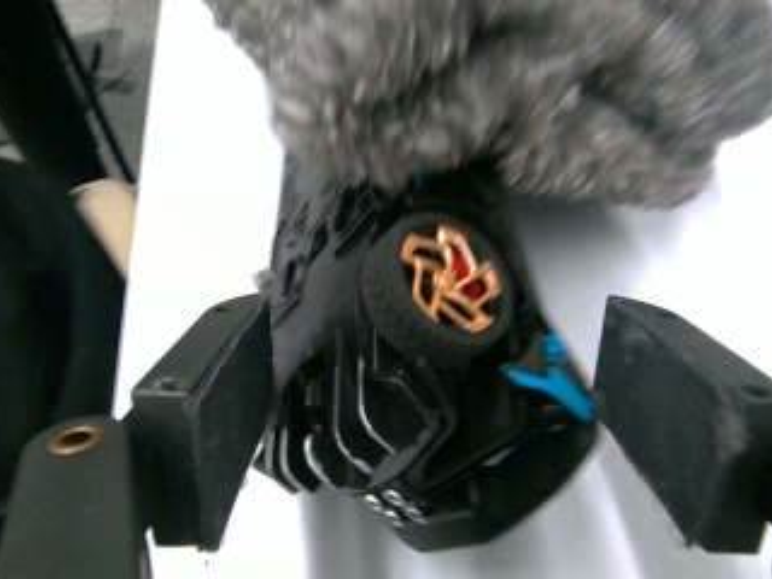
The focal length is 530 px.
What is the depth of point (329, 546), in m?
0.119
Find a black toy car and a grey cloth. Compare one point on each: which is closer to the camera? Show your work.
Black toy car: pixel (430, 420), depth ≈ 7.2 cm
Grey cloth: pixel (517, 75), depth ≈ 9.5 cm
Depths: 7.2 < 9.5
Closer to the camera: black toy car
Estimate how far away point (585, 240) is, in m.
0.150
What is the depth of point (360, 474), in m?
0.081
